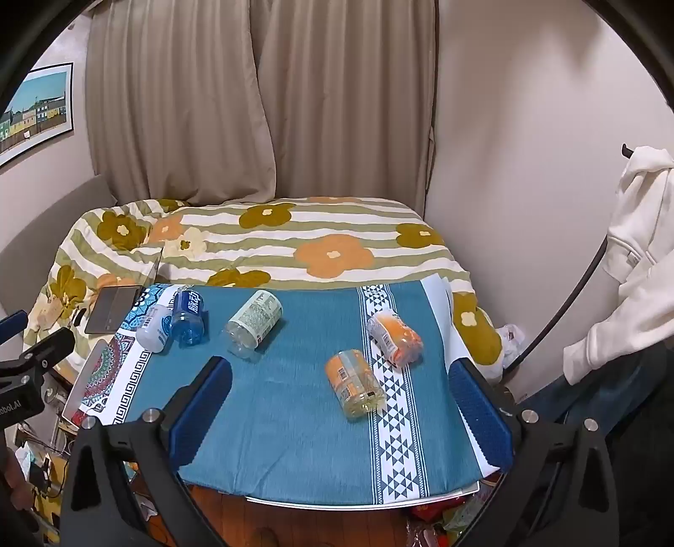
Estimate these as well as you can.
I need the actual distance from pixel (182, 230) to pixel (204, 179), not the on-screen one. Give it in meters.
0.431 meters

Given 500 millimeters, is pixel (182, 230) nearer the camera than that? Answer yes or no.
no

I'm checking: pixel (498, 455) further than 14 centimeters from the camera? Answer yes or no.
no

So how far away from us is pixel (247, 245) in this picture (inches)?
40.3 inches

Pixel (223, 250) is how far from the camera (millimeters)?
1010 millimeters

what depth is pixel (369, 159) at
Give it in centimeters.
140.9 centimeters

